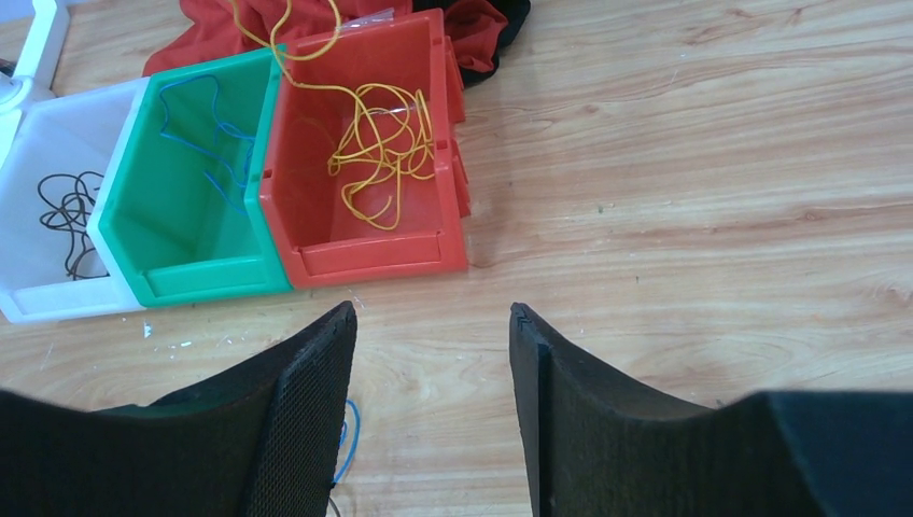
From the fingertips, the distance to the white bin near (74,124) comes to 0.430 meters.
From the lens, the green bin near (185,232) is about 0.370 meters away.
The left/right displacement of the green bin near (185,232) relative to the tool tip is 0.209 meters left.
